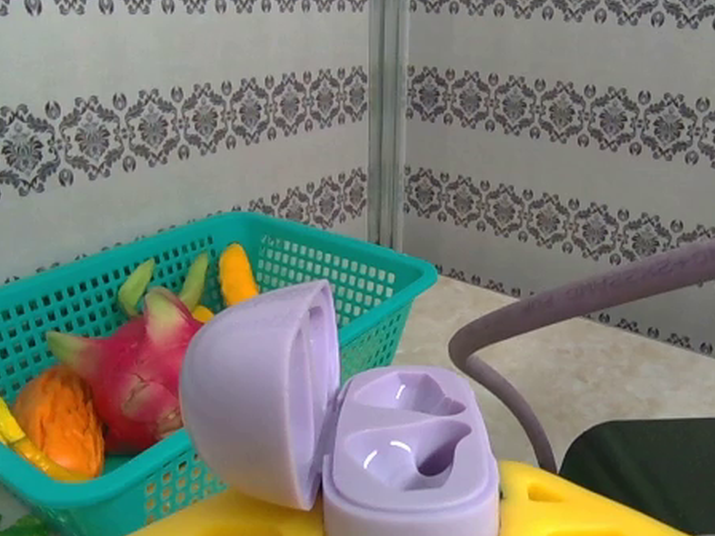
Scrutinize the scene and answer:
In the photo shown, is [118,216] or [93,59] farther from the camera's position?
[118,216]

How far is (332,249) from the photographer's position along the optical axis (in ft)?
1.99

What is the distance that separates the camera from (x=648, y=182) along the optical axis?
668 mm

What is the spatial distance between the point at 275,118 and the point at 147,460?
0.47m

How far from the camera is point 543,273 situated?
784mm

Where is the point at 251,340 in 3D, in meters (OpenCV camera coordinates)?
(-0.011, 0.008, 0.069)

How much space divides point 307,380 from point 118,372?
401 mm

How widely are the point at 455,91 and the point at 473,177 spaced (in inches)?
4.36

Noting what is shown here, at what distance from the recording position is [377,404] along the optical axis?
0.09m

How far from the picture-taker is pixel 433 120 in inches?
32.10

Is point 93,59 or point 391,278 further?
point 391,278

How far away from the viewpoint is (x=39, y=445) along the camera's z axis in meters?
0.40

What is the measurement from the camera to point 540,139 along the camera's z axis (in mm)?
731

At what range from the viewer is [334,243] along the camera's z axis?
0.60 m

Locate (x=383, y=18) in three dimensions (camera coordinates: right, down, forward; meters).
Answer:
(0.034, -0.313, 0.785)

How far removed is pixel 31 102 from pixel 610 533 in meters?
0.55

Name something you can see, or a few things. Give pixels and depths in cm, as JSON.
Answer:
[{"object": "purple charging case", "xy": [406, 495], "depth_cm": 6.6}, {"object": "basket", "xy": [3, 343], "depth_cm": 50.2}]

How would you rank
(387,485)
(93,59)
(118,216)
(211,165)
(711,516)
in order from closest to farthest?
(387,485), (711,516), (93,59), (118,216), (211,165)
